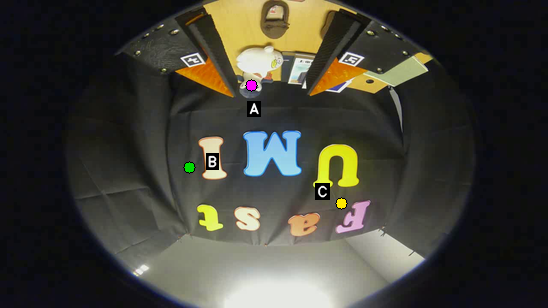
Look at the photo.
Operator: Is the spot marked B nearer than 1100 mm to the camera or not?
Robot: Yes.
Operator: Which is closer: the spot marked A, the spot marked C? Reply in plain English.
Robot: Depth-wise, of the spot marked A and the spot marked C, the nearer is the spot marked A.
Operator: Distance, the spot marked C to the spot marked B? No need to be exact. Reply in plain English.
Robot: The vector from the spot marked C to the spot marked B has a length of 970 mm.
